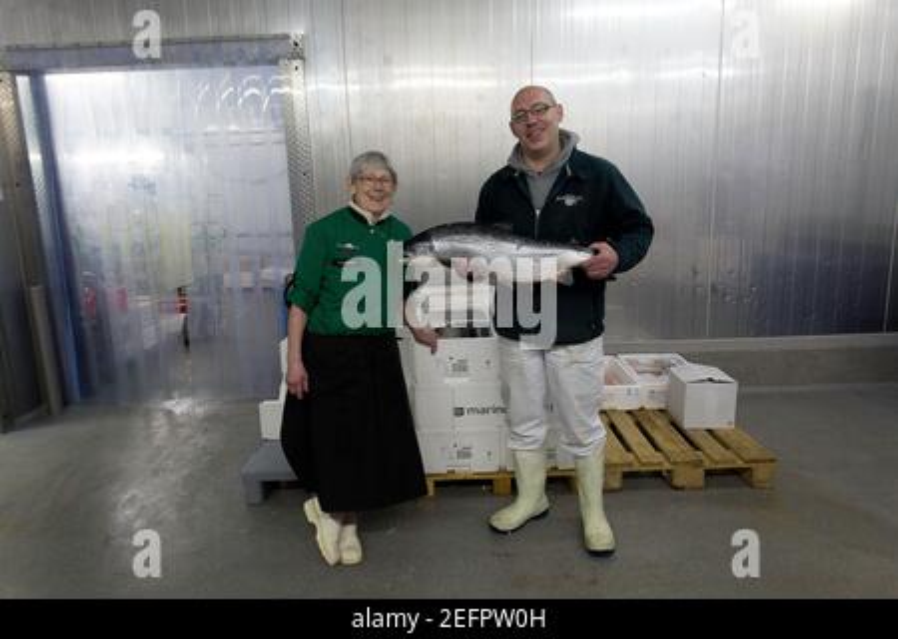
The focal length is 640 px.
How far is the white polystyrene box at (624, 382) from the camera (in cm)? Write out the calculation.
Opposite edges: (615, 356), (615, 409)
Physical span ≈ 29.8 cm
Span in the image = 409 - 356 = 53 px
Distance from the camera = focal length × physical span / span in the image = 640 × 29.8 / 53 = 359.8 cm
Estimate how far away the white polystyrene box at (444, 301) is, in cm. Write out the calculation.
Opposite edges: (406, 304), (492, 304)
Physical span ≈ 39.4 cm
Span in the image = 492 - 406 = 86 px
Distance from the camera = focal length × physical span / span in the image = 640 × 39.4 / 86 = 293.2 cm
